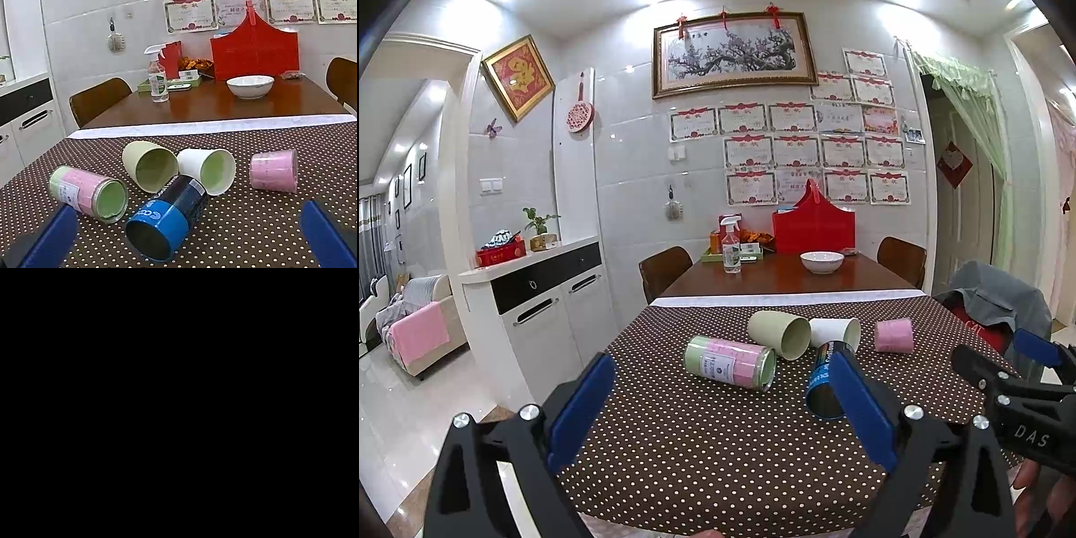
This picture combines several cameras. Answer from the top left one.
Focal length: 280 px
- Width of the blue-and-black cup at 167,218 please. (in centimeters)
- 6.3 cm
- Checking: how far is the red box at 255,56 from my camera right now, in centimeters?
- 124.8 cm
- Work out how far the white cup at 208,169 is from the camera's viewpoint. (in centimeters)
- 44.3 cm
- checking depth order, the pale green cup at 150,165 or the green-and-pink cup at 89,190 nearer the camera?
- the green-and-pink cup
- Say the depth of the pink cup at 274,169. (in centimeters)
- 39.0 cm
